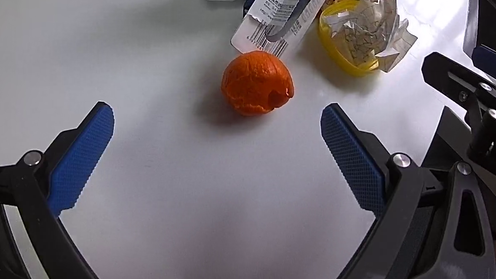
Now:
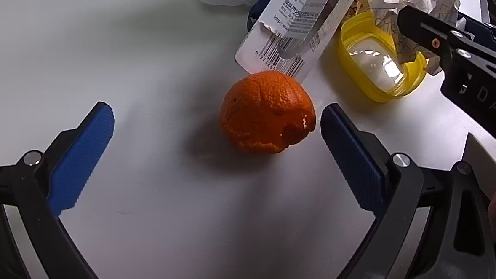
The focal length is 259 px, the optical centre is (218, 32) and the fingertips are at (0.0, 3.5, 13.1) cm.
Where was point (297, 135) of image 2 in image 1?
[280, 99]
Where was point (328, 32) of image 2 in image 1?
[307, 19]
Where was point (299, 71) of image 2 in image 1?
[283, 51]
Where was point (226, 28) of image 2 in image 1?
[225, 18]
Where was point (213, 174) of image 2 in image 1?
[216, 132]
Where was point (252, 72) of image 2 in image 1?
[244, 52]
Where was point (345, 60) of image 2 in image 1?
[325, 42]
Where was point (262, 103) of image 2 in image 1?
[250, 74]
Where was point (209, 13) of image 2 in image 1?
[211, 7]
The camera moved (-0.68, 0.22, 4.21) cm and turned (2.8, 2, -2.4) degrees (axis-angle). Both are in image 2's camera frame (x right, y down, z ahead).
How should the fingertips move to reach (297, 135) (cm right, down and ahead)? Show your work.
Same point in image 1: (280, 99)
Lens distortion: too large to triangulate
Estimated depth ~ 11.2 cm
Right of the camera ~ 3.8 cm
Down from the camera ~ 4.9 cm
From the fingertips = (right, down, depth) - fingertips = (3.8, 4.9, 11.2) - (0.0, 3.5, 13.1) = (3.8, 1.4, -1.9) cm
Would closing now pinch that exact spot? maybe
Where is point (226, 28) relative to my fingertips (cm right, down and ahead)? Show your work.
Same point in image 1: (225, 18)
Lens distortion: too large to triangulate
Estimated depth ~ 18.5 cm
Right of the camera = (x - centre x) * depth / focal length = (226 - 218) * 18.5 / 259 = 0.6 cm
Down from the camera = (y - centre y) * depth / focal length = (28 - 32) * 18.5 / 259 = -0.3 cm
From the fingertips = (right, down, depth) - fingertips = (0.6, -0.3, 18.5) - (0.0, 3.5, 13.1) = (0.6, -3.8, 5.4) cm
Would closing now pinch that exact spot? no
